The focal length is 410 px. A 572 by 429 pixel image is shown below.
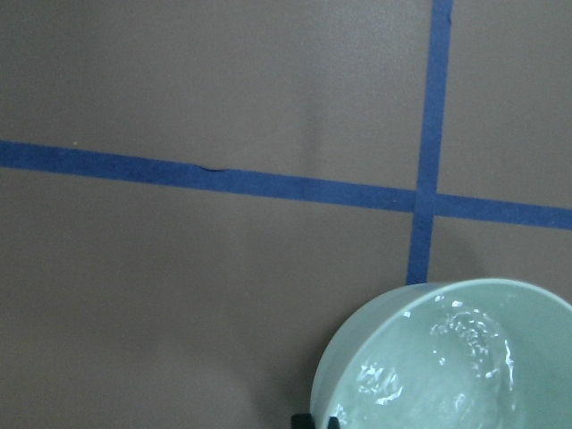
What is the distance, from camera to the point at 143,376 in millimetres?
180

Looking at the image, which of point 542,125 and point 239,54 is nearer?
point 239,54

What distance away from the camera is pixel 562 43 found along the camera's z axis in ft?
0.677

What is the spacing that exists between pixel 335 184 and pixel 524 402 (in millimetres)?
139

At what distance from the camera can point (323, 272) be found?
187 mm

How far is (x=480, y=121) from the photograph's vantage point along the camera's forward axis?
19.9cm

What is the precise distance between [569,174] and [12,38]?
0.261 m

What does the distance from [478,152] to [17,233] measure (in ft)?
0.680

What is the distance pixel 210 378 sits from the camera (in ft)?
0.603

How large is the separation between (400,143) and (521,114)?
6.4cm

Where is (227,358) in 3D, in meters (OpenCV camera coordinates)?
(-0.026, 0.063, 0.184)

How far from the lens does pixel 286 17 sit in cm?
18.3

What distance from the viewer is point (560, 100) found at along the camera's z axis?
0.206 m

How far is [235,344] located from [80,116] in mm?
118

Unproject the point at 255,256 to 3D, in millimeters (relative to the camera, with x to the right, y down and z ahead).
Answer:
(-14, 18, 183)

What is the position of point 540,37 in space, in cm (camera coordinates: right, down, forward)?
(12.6, -8.9, 20.4)

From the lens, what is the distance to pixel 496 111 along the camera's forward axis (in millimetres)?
200

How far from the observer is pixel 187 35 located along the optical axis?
0.580 ft

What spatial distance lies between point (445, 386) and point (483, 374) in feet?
0.067

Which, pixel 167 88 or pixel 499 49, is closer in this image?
pixel 167 88

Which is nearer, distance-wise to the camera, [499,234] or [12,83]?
[12,83]
